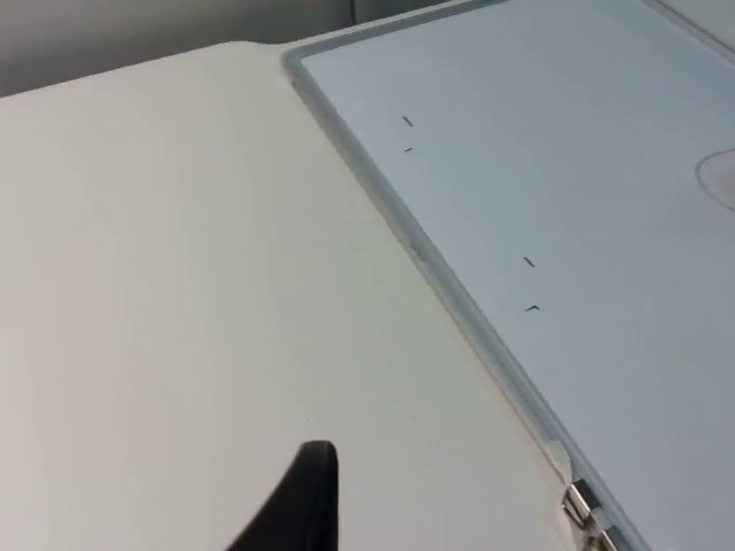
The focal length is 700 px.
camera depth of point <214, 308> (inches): 19.7
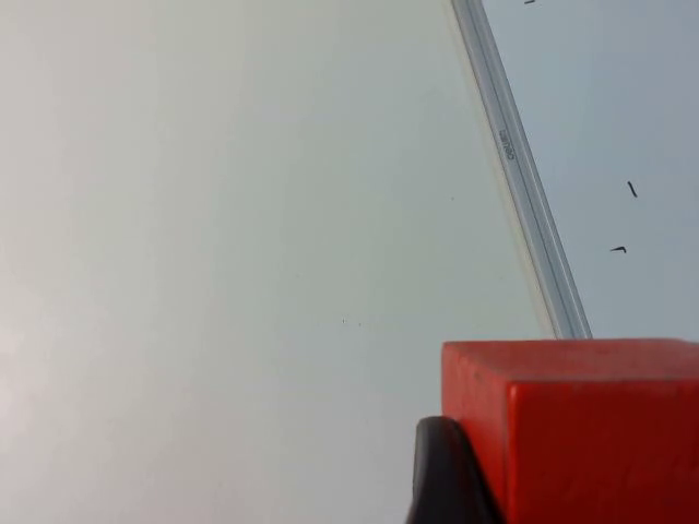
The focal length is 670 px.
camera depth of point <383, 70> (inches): 18.2
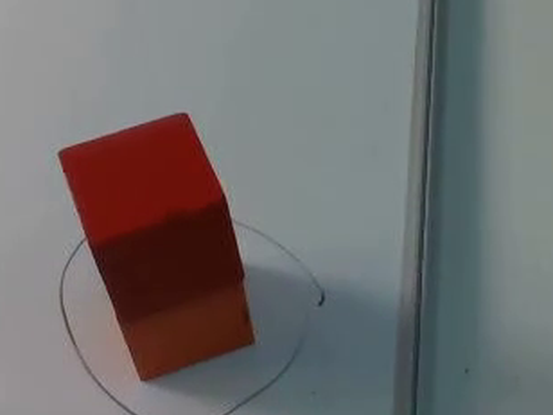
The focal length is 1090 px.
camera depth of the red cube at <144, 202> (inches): 15.3
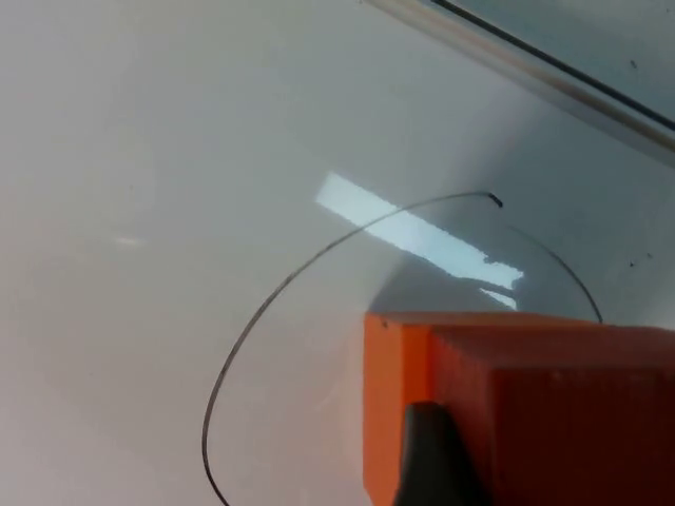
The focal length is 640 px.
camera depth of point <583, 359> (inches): 4.1
